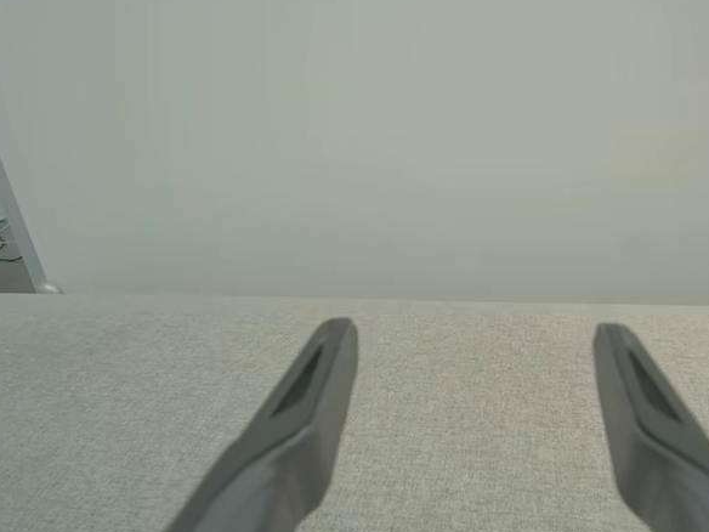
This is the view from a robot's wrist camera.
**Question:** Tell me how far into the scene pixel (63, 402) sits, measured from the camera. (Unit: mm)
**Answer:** About 398 mm.

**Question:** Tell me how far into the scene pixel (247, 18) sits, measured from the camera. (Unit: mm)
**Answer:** About 662 mm.

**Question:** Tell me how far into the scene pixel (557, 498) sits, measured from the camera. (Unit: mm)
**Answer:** About 267 mm.

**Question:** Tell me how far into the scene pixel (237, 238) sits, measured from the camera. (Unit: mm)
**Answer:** About 792 mm.

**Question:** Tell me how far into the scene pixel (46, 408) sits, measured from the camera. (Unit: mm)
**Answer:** About 396 mm.

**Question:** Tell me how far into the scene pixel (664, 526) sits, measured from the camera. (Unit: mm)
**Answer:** About 70 mm.

